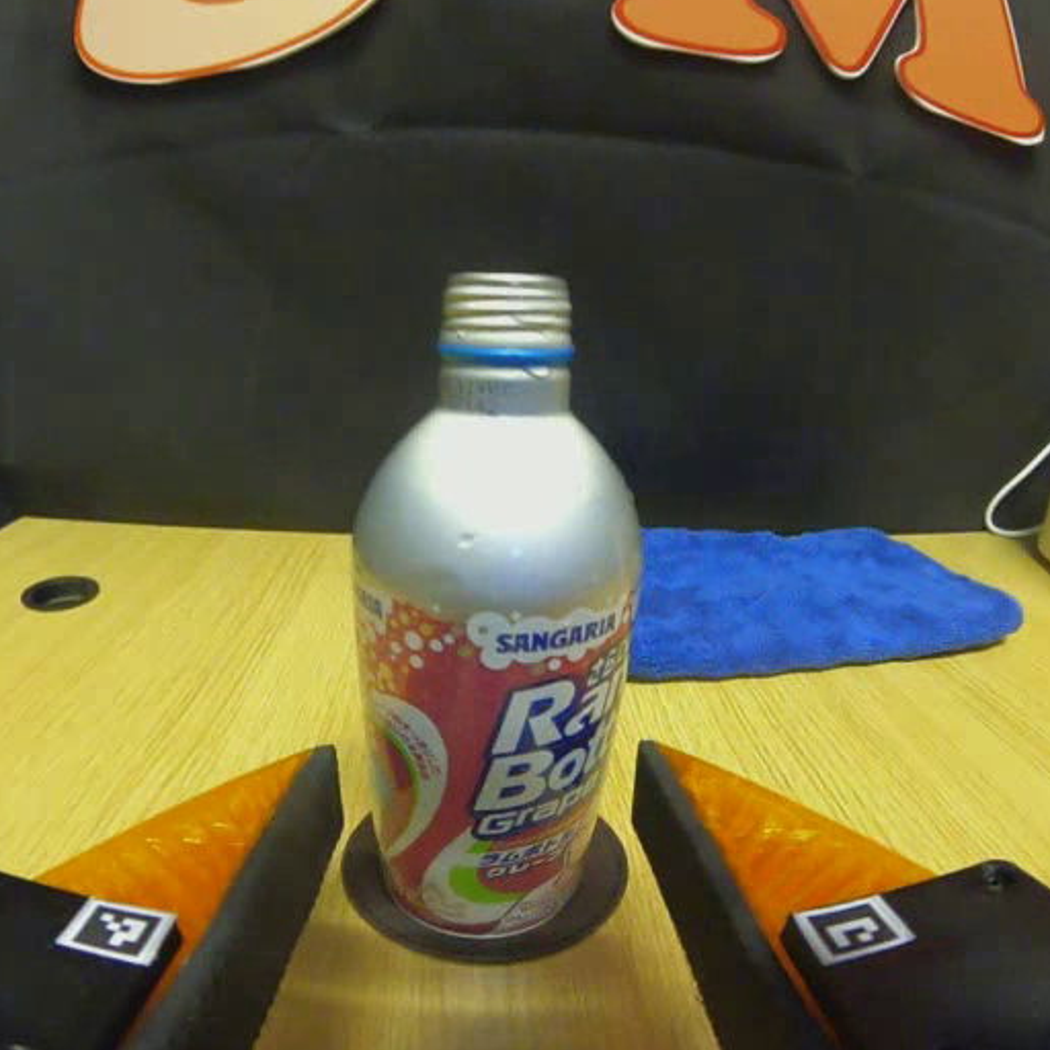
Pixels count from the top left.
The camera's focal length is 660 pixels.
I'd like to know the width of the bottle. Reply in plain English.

Maybe 5.1 centimeters.

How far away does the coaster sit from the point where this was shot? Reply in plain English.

I'd say 14.8 centimeters.

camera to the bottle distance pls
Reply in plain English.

It's 11.1 centimeters away.

